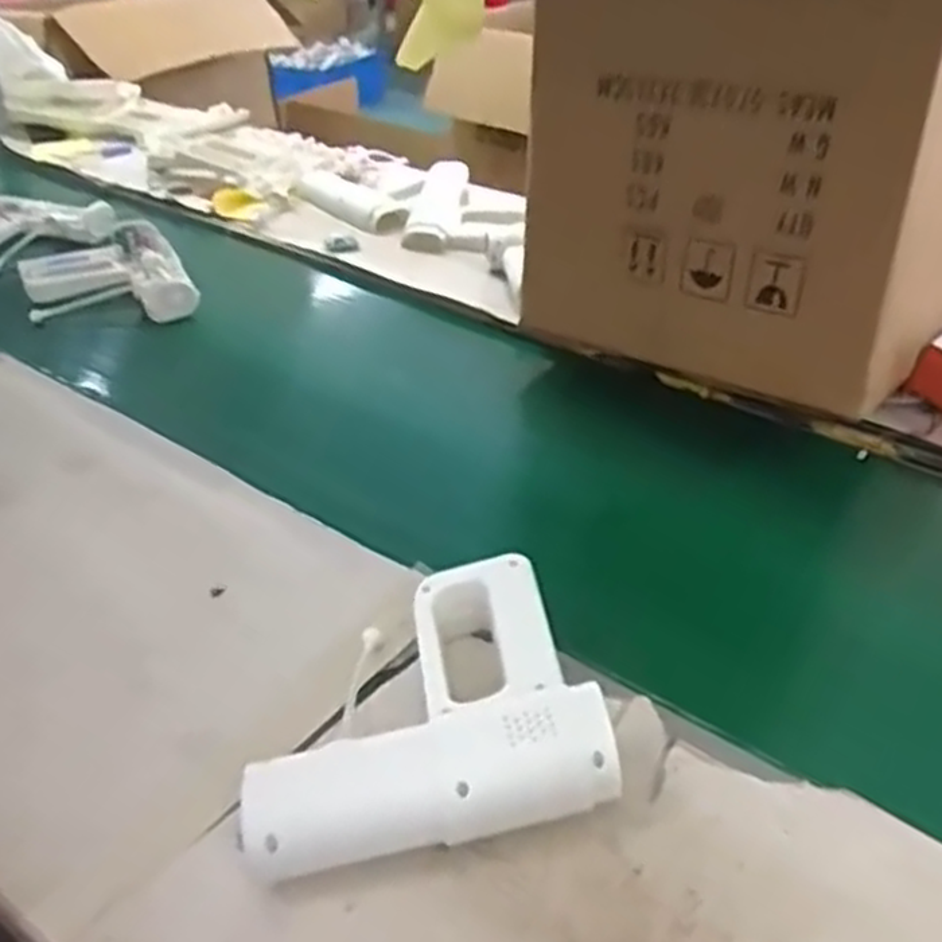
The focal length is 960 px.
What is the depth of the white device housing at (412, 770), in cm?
60.1
